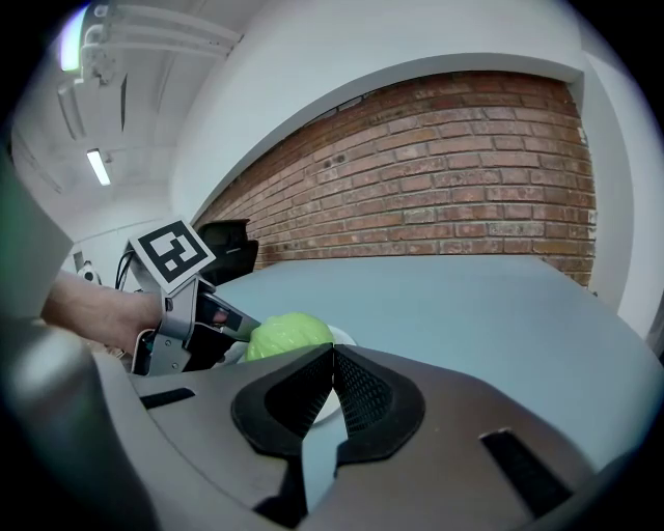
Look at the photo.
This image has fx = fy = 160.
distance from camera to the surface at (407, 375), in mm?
I'd estimate 62mm.
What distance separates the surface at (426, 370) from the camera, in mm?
The camera is 65mm from the surface at (426, 370).
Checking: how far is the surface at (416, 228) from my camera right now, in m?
Its depth is about 0.520m.
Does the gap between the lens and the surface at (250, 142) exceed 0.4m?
Yep.
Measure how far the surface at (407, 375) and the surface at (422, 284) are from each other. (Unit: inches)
~12.4in
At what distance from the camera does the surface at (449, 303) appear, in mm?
It's about 240mm away.
